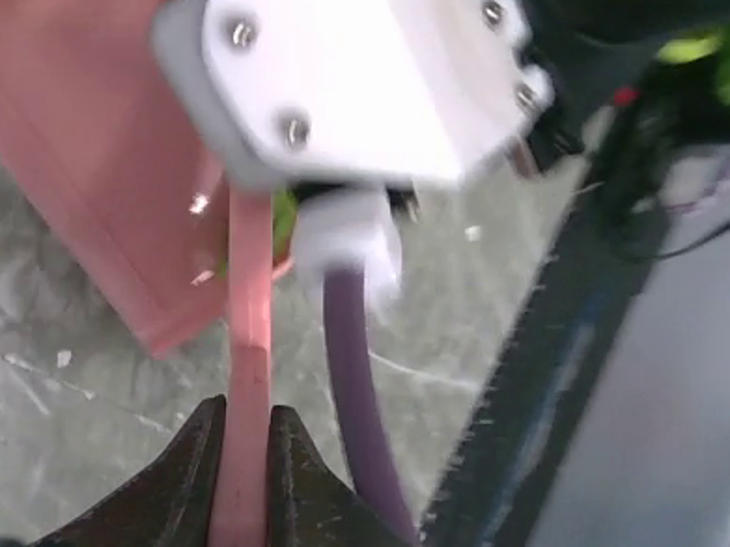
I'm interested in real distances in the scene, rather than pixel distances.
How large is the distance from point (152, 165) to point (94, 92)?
3.2 centimetres

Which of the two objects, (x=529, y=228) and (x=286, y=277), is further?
(x=529, y=228)

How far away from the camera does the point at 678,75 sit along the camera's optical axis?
51.7cm

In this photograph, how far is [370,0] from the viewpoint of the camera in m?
0.133

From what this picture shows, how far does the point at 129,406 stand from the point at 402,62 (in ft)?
0.685

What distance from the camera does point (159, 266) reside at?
277 mm

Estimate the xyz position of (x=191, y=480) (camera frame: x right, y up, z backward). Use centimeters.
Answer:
(-2.3, -2.7, -9.3)

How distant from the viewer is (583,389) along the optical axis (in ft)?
1.764

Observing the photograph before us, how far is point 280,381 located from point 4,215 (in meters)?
0.151

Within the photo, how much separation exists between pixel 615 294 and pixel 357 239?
449 millimetres

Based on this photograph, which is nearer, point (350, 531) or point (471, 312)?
point (350, 531)

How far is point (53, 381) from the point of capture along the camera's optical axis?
26.8 cm

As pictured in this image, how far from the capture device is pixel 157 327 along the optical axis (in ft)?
0.920

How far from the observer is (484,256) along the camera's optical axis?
0.441m

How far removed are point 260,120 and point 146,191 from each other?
0.473ft

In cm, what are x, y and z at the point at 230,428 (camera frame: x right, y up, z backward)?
(-2.2, -2.5, -11.6)

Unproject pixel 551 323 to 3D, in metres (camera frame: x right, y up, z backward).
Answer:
(0.122, -0.034, -0.498)

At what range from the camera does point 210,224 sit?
0.285 meters

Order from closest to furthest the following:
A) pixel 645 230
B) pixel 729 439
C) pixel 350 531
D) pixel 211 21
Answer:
pixel 350 531
pixel 211 21
pixel 645 230
pixel 729 439

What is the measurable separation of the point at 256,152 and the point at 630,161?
0.435 metres

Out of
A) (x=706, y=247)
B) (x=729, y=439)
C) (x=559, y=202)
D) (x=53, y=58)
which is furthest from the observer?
(x=729, y=439)

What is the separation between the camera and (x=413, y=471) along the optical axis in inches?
16.81

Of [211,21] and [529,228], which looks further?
[529,228]
